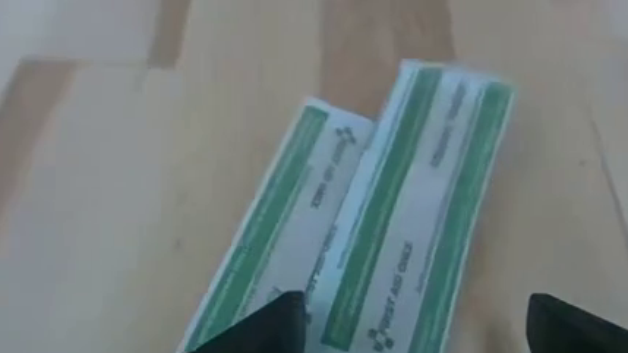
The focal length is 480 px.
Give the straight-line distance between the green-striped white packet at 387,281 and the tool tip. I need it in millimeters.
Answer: 13 millimeters
